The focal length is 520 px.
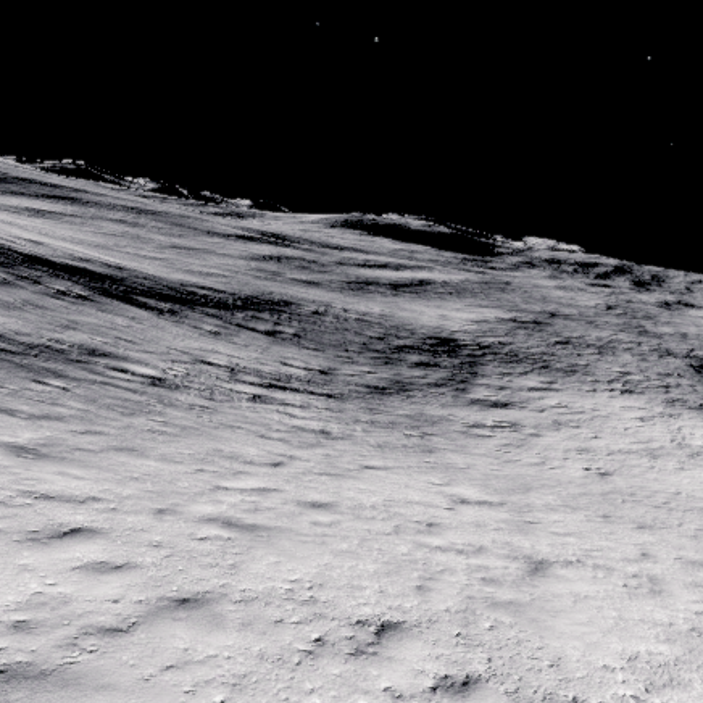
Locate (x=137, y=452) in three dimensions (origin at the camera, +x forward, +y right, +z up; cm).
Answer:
(1104, -419, -202)

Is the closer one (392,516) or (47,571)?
(47,571)

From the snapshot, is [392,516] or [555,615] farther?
[392,516]

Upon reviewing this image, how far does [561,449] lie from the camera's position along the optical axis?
64.4ft

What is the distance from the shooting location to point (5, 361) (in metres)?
14.9

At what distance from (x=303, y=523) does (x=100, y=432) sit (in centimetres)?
537

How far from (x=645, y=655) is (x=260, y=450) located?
369 inches

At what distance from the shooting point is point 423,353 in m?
34.6

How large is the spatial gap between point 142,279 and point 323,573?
31.4 m

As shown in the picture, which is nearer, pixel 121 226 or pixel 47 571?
pixel 47 571

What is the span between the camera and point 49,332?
1957 cm

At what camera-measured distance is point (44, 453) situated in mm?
9777

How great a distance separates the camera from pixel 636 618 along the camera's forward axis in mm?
7320

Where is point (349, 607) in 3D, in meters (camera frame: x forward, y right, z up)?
(6.39, 0.01, -3.12)

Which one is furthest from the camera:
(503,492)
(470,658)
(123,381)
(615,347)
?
(615,347)

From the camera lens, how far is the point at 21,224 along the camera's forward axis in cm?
4789

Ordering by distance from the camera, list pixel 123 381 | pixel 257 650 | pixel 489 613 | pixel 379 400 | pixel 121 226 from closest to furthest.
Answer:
1. pixel 257 650
2. pixel 489 613
3. pixel 123 381
4. pixel 379 400
5. pixel 121 226

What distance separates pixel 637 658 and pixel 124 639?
592 cm

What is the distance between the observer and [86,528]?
7.30 meters

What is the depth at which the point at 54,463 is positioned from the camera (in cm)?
941

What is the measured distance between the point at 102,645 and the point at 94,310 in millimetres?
22374

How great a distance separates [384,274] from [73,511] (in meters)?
68.9

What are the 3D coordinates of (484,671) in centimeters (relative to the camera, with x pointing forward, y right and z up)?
(549, 146, -347)
